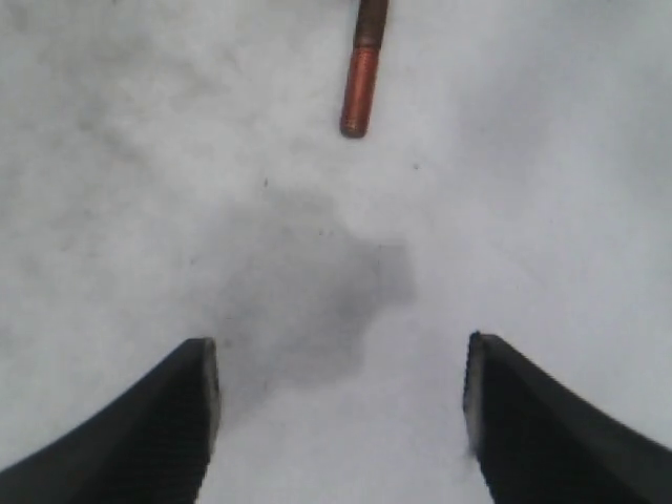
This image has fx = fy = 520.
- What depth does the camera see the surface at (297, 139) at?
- about 6.5 in
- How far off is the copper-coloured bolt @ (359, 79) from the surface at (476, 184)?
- about 2.2 in
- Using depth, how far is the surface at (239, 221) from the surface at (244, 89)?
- about 1.6 in
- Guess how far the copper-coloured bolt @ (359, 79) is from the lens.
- about 6.6 in
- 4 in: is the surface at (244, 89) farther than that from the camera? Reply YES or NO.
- YES
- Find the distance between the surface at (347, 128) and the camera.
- about 6.6 in
